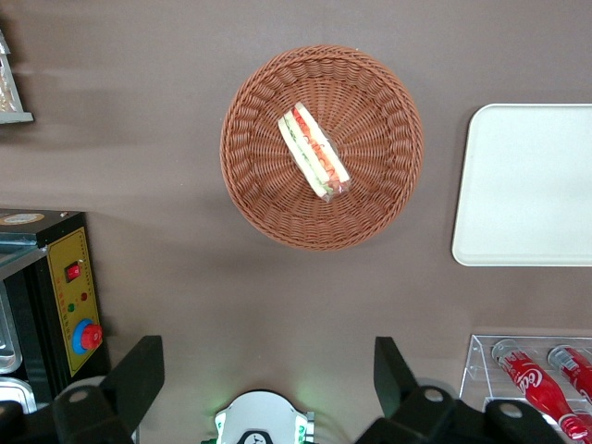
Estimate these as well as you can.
**Question:** which of the round reddish-brown basket and the sandwich does the camera see from farther away
**Answer:** The round reddish-brown basket

**Question:** How wide must the gripper open to fit around the round reddish-brown basket (mm)?
**Answer:** About 289 millimeters

**Question:** I'd like the distance from the camera to the cream tray. I need it in mm.
**Answer:** About 578 millimeters

**Question:** From this photo, how wide is the sandwich (mm)?
**Answer:** About 51 millimeters

